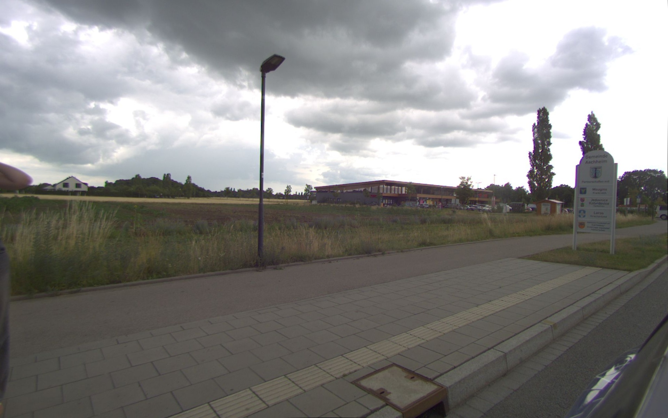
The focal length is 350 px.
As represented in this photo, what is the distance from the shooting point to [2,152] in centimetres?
220

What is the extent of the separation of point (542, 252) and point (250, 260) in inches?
310

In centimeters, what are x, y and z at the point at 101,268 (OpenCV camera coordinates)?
(-395, 104, 597)

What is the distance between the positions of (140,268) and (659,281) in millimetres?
9888

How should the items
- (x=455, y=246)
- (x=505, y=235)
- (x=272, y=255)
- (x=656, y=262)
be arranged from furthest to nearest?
(x=505, y=235) → (x=455, y=246) → (x=656, y=262) → (x=272, y=255)

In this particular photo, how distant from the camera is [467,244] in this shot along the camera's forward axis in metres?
11.9

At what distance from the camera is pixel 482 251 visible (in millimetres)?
10167

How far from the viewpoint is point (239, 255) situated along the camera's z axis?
750cm

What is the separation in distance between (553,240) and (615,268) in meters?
6.70

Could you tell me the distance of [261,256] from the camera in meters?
7.26

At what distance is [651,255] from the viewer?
9.15 meters

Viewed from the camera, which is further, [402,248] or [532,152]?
[532,152]

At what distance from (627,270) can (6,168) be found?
9.69m

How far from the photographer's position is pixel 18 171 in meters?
2.18

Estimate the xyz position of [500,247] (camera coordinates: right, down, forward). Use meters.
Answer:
(5.48, 1.30, 11.07)

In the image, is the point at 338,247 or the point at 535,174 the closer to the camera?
the point at 338,247

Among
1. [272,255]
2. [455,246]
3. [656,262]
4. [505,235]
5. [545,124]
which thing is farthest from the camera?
[545,124]

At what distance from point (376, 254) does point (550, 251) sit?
4.97 m

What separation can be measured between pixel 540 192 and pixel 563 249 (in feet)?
183

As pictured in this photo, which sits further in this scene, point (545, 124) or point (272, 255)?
point (545, 124)

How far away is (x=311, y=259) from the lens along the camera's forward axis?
8.08m

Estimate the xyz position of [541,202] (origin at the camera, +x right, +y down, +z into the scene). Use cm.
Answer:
(3137, -42, 5121)

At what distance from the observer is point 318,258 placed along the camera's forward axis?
8.28 metres
